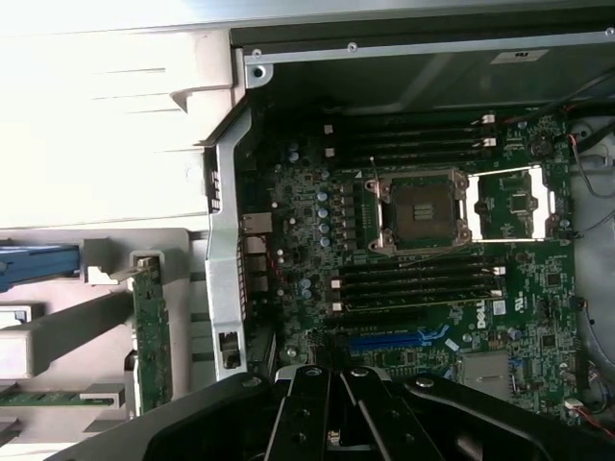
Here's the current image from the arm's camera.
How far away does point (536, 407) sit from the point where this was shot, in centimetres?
35.6 cm
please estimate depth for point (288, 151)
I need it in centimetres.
34.4 cm
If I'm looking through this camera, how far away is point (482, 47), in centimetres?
20.6 cm
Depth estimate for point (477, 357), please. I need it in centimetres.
34.7 cm
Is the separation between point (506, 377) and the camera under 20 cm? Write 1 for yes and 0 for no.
0
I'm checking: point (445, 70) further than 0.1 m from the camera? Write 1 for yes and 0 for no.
1
